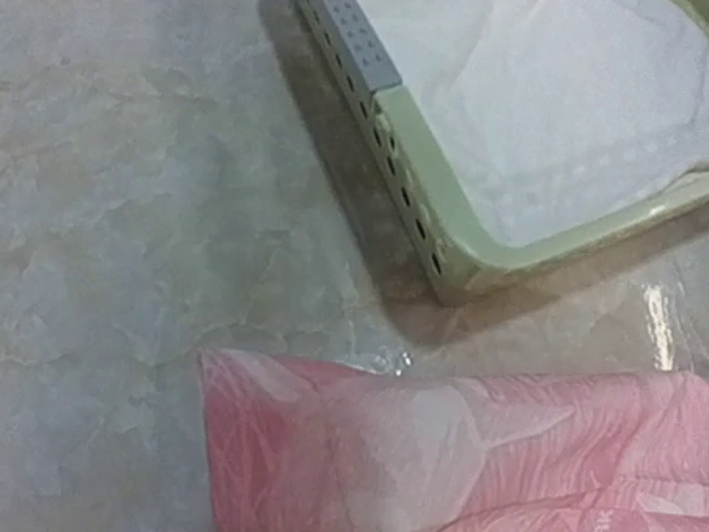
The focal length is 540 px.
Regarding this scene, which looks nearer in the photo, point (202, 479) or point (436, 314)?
point (202, 479)

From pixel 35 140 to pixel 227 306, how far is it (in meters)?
0.14

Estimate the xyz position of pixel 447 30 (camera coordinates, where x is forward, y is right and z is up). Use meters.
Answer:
(0.212, 0.041, 0.100)

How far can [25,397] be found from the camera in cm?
19.5

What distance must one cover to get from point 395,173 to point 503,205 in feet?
0.15

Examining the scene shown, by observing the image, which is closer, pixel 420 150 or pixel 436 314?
pixel 420 150

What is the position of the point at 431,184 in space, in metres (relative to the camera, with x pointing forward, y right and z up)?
(0.146, 0.021, 0.022)

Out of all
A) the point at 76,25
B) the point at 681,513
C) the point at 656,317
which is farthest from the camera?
the point at 76,25

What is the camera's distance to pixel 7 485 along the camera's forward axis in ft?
0.60

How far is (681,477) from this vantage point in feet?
0.61

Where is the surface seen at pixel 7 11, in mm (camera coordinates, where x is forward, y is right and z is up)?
(266, -219, 166)

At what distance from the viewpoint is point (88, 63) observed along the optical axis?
0.25m

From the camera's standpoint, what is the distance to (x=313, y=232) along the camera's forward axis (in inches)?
8.97

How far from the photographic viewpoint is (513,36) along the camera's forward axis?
0.798ft

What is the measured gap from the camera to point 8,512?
178 mm

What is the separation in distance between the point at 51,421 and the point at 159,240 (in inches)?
3.64

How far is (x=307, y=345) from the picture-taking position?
8.34 inches

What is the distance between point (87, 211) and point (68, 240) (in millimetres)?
16

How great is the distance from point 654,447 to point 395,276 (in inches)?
5.13

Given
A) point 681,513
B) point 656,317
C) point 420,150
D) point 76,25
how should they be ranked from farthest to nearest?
point 76,25, point 656,317, point 681,513, point 420,150

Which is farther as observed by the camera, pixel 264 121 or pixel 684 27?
pixel 684 27

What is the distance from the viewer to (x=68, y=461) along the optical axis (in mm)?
188

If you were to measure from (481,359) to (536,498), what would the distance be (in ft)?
0.20
